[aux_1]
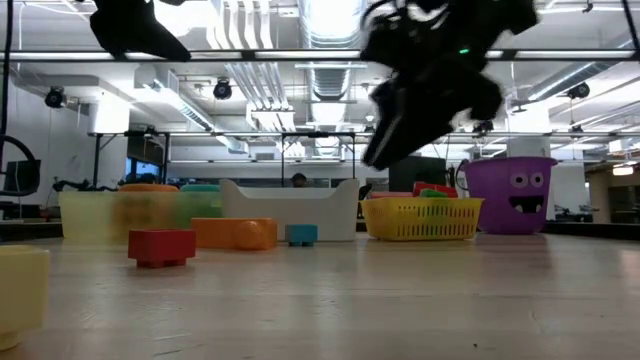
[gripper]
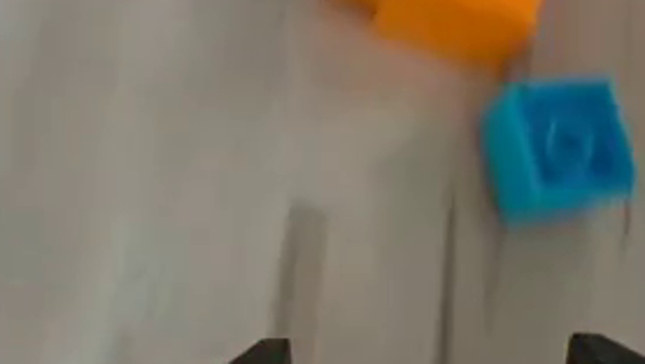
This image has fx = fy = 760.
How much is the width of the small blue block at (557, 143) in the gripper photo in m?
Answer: 0.04
